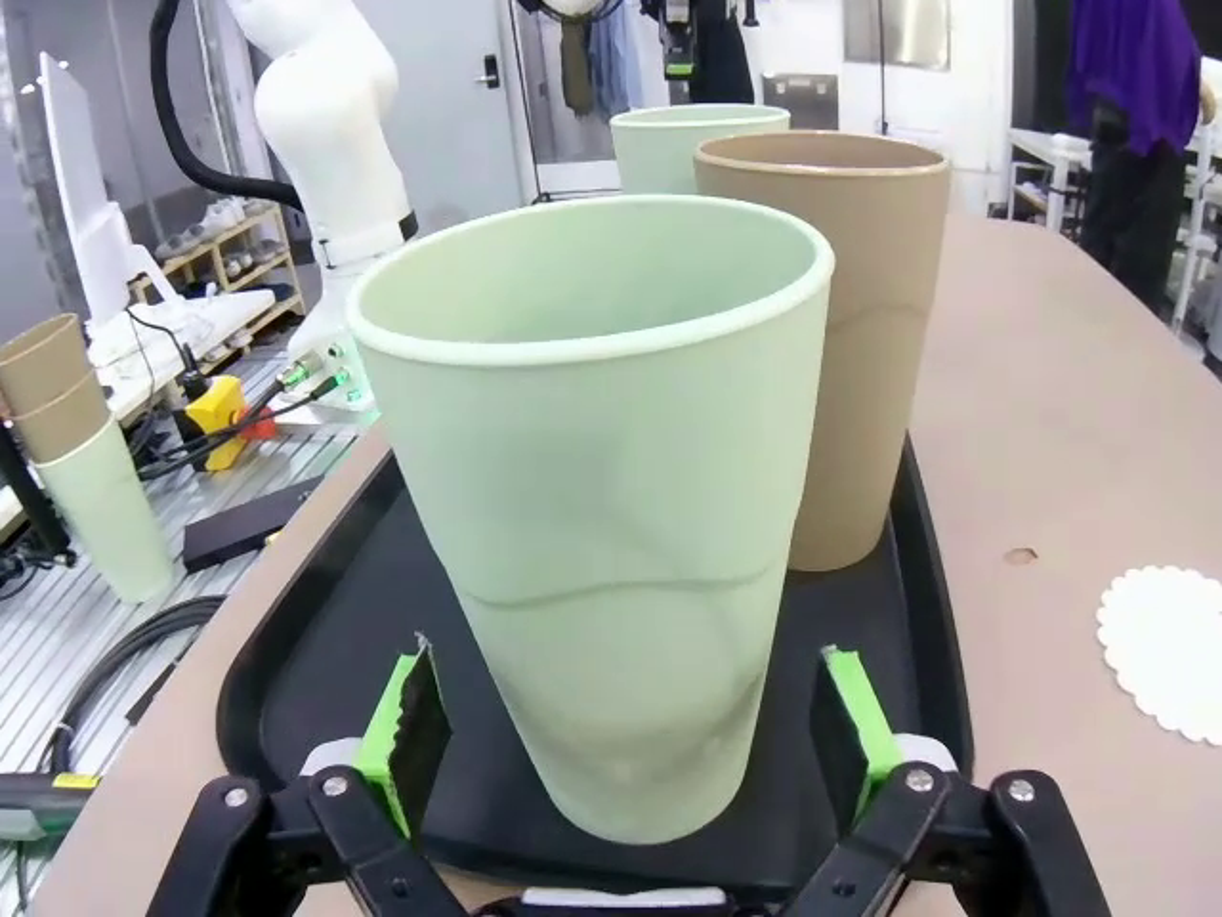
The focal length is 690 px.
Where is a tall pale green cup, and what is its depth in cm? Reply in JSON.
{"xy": [592, 367], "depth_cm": 8.4}
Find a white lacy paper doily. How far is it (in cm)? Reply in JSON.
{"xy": [1159, 616], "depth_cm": 22.2}
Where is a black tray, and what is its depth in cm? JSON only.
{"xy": [308, 679], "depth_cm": 24.1}
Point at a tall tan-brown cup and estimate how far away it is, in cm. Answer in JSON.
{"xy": [871, 191], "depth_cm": 17.2}
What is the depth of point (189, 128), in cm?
251.6
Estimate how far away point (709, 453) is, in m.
0.097
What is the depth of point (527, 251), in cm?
15.0
